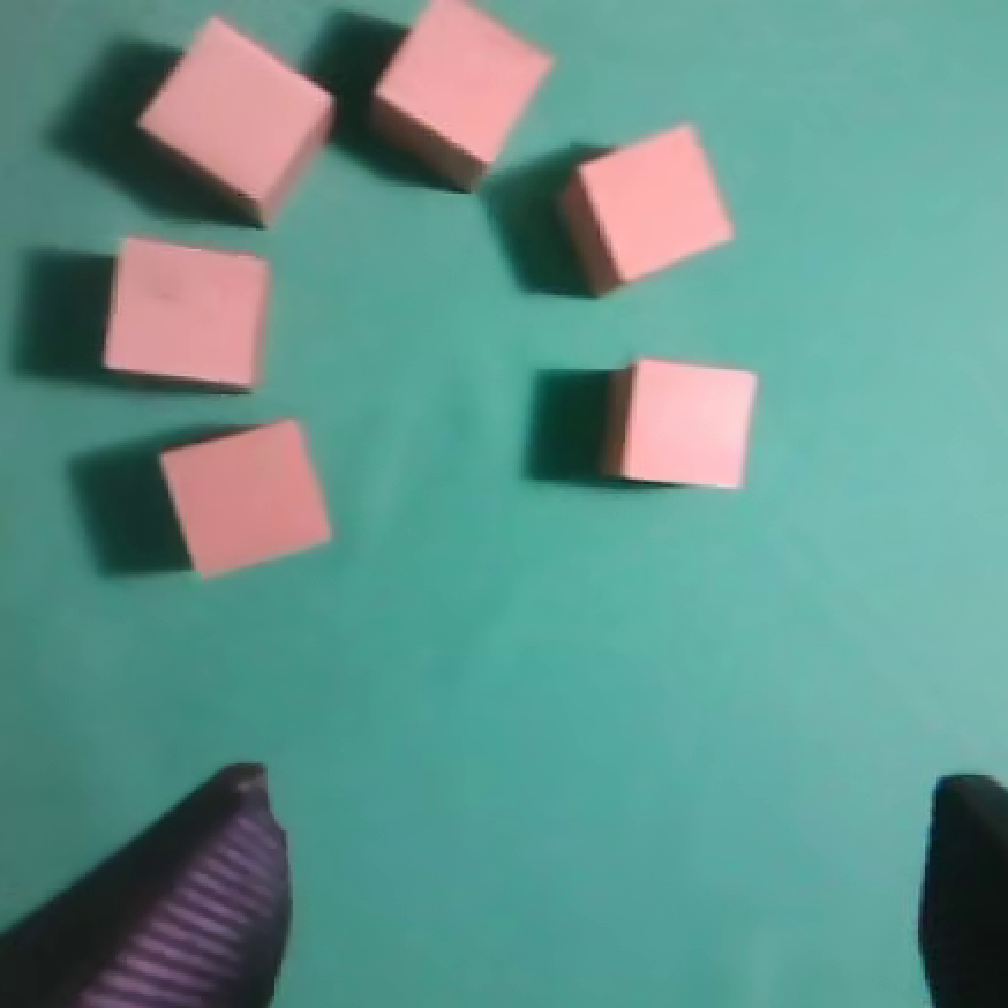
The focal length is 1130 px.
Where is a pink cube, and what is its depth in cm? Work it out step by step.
Position in the image: (234, 114)
Endpoints: (204, 171), (280, 61)
Size in the image = √((280 - 204)² + (171 - 61)²) = 134 px
Actual size ≈ 3.1 cm
Depth = focal length · actual size / size in the image = 1130 · 3.1 / 134 = 26.1 cm
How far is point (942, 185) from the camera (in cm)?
34.3
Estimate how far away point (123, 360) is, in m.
0.255
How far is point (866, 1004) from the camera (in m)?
0.344
